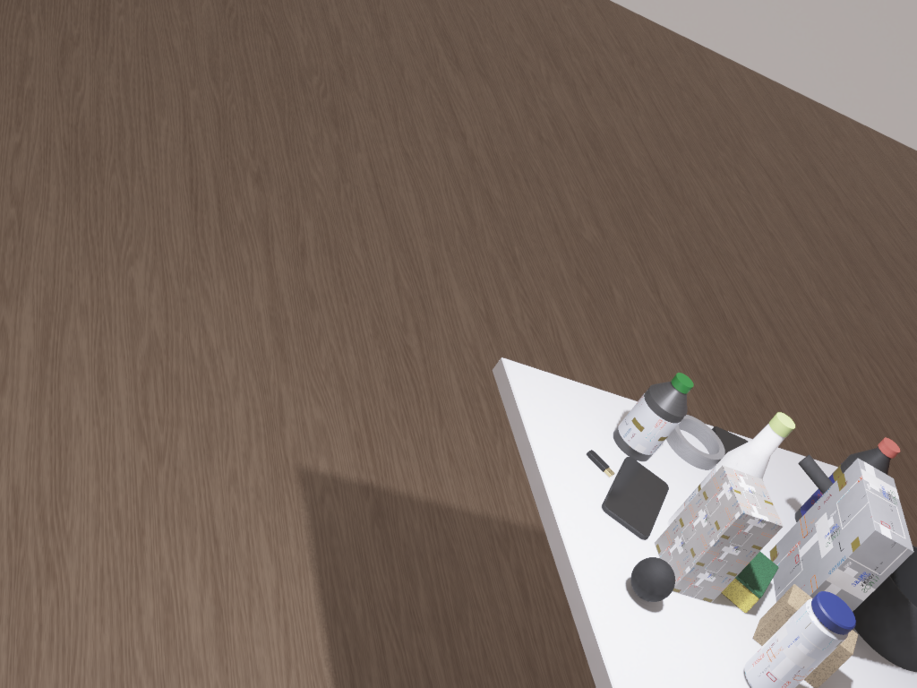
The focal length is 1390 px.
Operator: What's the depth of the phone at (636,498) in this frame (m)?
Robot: 1.95
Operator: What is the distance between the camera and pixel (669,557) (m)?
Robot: 1.86
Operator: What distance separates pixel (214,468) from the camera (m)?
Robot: 2.59
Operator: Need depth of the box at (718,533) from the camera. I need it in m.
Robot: 1.78
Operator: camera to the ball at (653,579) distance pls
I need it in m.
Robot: 1.75
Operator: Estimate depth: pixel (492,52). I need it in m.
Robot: 5.10
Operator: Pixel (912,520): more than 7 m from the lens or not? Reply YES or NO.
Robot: NO.
